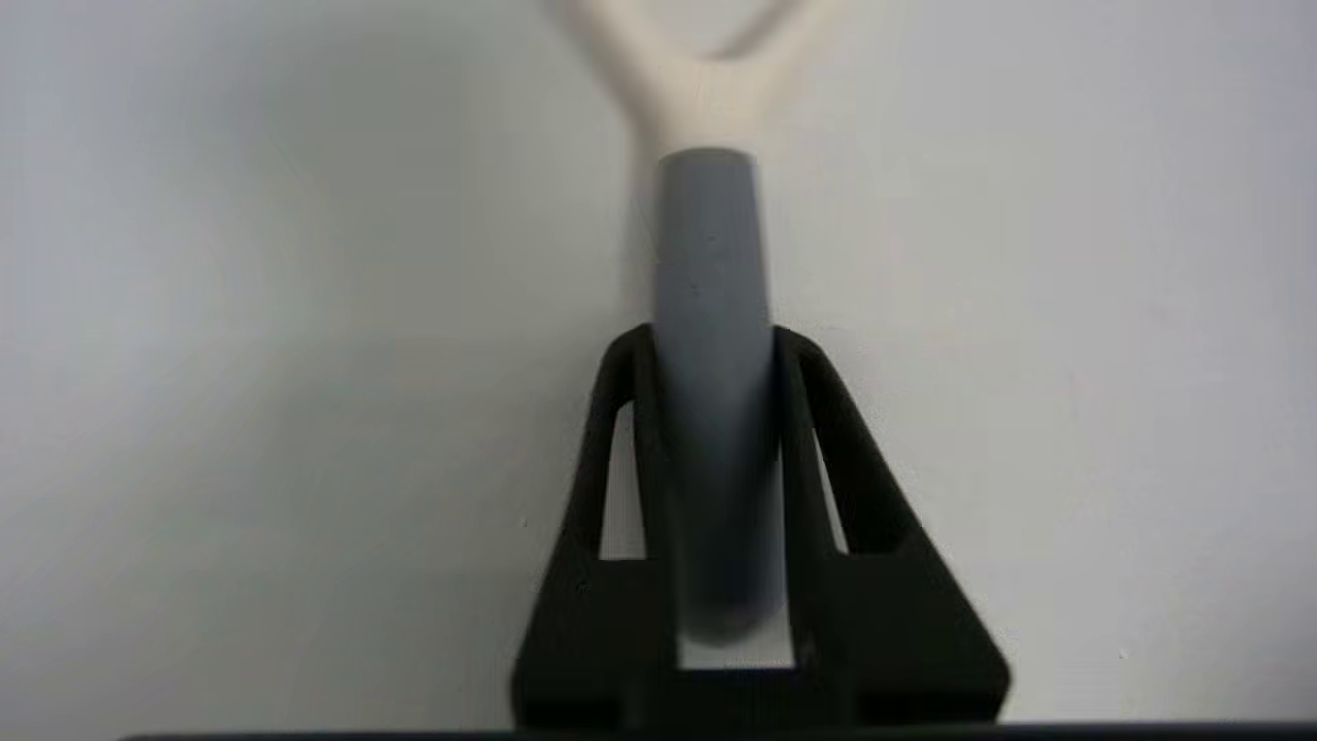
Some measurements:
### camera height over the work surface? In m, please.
0.134 m

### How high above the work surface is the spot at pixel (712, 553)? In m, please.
0.019 m

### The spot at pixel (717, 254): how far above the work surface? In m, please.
0.016 m

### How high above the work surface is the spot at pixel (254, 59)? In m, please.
0.000 m

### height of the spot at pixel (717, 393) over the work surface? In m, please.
0.019 m

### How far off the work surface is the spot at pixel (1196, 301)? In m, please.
0.000 m

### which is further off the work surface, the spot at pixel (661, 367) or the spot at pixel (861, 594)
the spot at pixel (861, 594)

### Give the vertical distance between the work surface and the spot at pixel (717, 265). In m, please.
0.017 m

